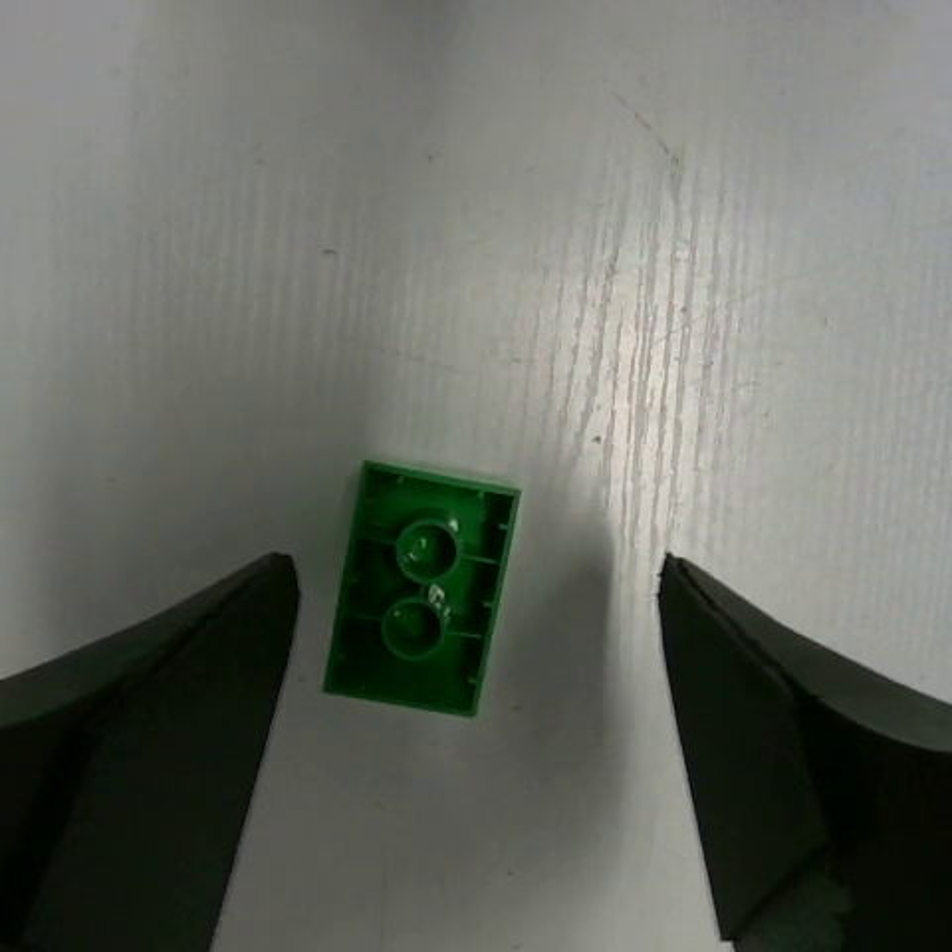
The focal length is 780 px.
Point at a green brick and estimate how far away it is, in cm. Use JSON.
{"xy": [423, 586], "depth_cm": 15.6}
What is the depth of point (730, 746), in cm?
10.5
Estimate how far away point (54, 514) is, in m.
0.17
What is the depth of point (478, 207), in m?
0.17
